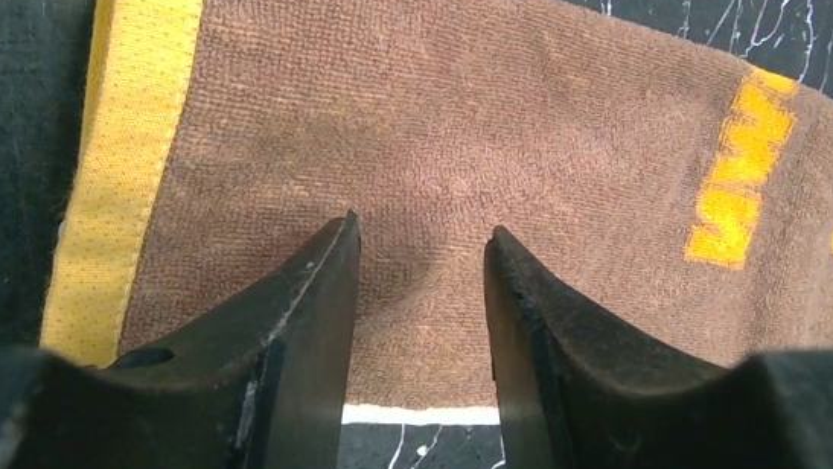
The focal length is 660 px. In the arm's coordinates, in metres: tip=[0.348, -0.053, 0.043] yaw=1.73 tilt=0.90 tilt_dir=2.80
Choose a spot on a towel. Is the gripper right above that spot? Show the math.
Towel: at (328, 79)
Spot straight below the gripper: (383, 223)
Error right in the picture ≈ -0.016 m
Error up in the picture ≈ 0.036 m
Picture right, in the arm's axes = (cos(yaw), sin(yaw)) = (cos(1.73), sin(1.73)) = (-0.159, 0.987)
Picture up, in the arm's axes = (-sin(yaw), cos(yaw)) = (-0.987, -0.159)
Move = error right × picture right + error up × picture up = -0.016 × (-0.159, 0.987) + 0.036 × (-0.987, -0.159) = (-0.033, -0.022) m
Goal = tip + move = (0.348, -0.053) + (-0.033, -0.022) = (0.315, -0.075) m
Length of the move = √((-0.033)² + (-0.022)²) = 0.040 m
Lined up (within 0.02 m)? 0.040 ≥ 0.02, so no
